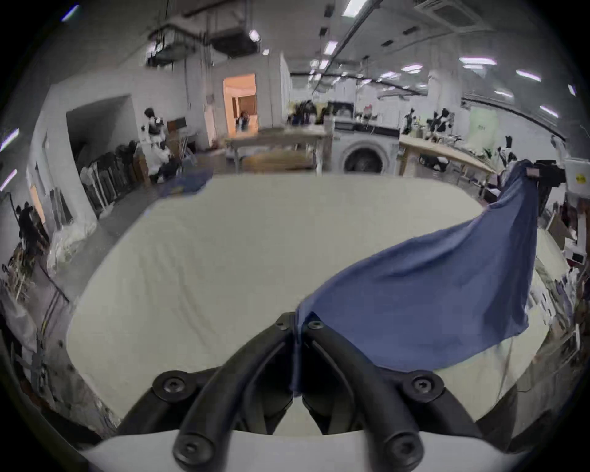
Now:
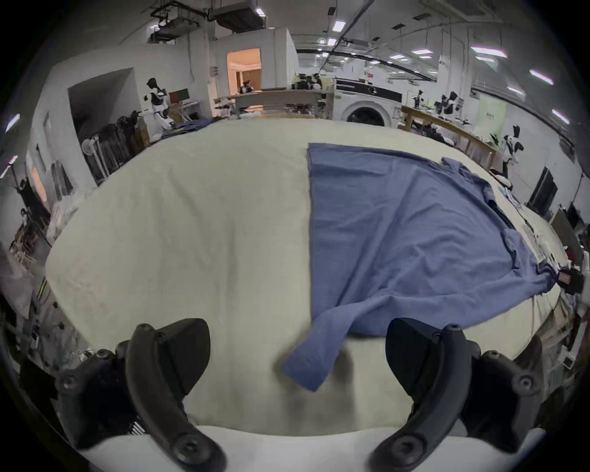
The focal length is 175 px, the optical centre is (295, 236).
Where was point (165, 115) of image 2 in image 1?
[163, 146]
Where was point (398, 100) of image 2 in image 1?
[396, 135]
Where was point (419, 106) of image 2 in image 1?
[412, 124]
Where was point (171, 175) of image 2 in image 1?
[182, 283]
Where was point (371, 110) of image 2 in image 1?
[369, 149]
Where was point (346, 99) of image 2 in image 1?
[345, 140]
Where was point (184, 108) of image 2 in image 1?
[181, 138]
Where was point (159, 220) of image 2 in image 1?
[191, 354]
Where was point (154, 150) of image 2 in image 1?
[153, 216]
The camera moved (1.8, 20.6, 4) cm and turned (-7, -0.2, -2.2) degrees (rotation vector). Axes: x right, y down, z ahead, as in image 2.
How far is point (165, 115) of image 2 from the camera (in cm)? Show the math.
In image 1: (163, 146)
Lens distortion: too large to triangulate
Depth: about 219.7 cm
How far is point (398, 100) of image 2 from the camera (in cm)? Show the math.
In image 1: (396, 135)
Lens distortion: too large to triangulate
Depth: about 97.7 cm
